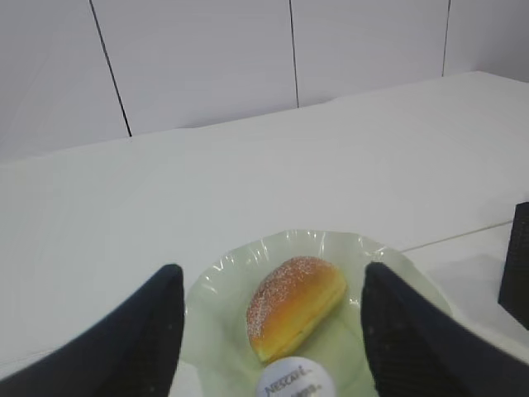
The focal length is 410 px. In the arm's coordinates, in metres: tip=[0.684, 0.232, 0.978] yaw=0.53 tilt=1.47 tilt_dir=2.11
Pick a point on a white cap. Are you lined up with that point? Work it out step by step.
White cap: at (296, 380)
Where the gripper would land if it went straight down: below the image
Gap right in the image ≈ 0.005 m
Gap up in the image ≈ 0.011 m
Image right, in the arm's axes = (cos(yaw), sin(yaw)) = (cos(0.53), sin(0.53)) = (0.863, 0.506)
Image up, in the arm's axes = (-sin(yaw), cos(yaw)) = (-0.506, 0.863)
Move = gap right · image right + gap up · image up = 0.005 · (0.863, 0.506) + 0.011 · (-0.506, 0.863) = (-0.001, 0.012) m
New position = tip + move = (0.684, 0.232) + (-0.001, 0.012) = (0.683, 0.244) m
Length of the move = √((-0.001)² + 0.012²) = 0.012 m
Lined up (within 0.02 m)? 0.012 < 0.02, so yes
